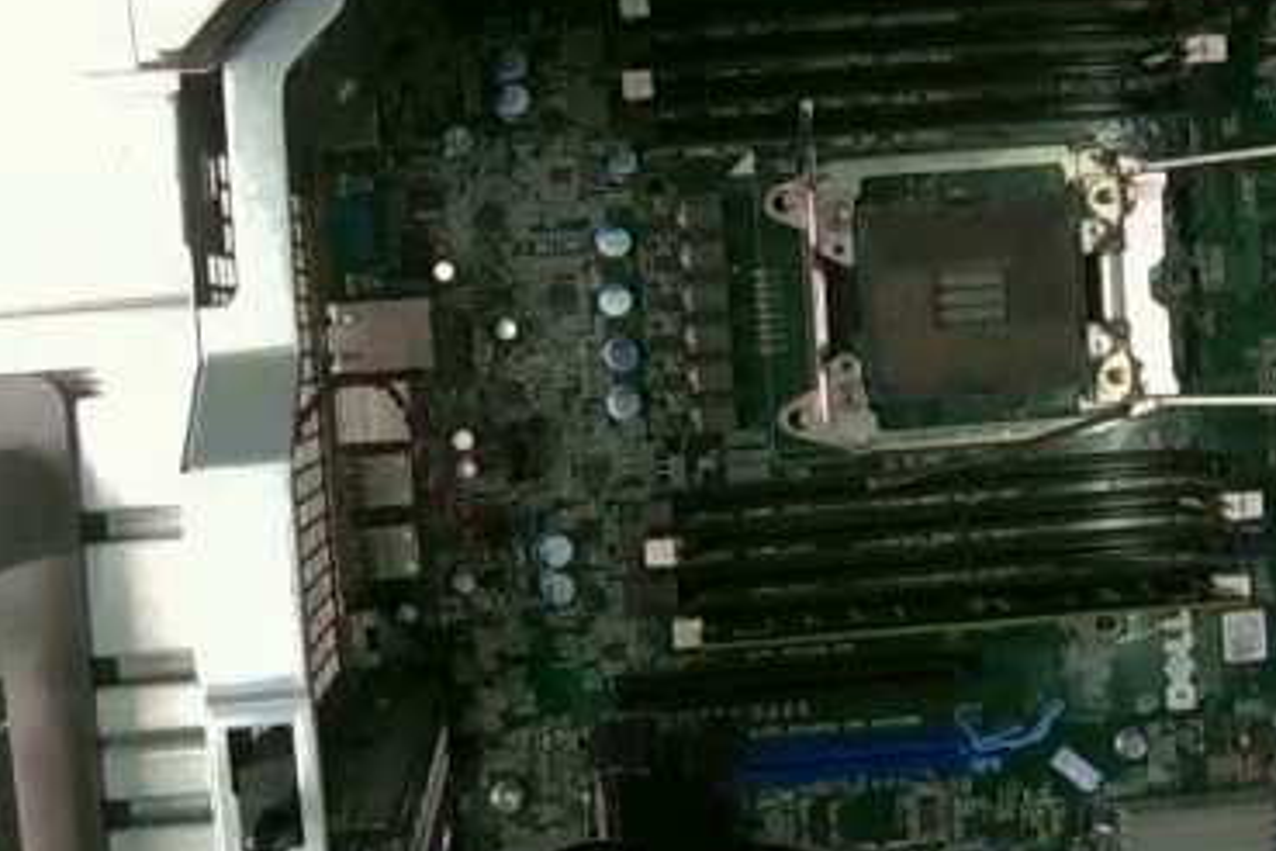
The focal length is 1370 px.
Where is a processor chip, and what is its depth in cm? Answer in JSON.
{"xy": [966, 288], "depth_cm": 35.2}
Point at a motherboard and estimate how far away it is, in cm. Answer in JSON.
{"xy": [921, 389], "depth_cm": 35.3}
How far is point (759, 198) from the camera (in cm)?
35.2
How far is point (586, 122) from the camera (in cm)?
34.8
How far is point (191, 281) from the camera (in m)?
0.217
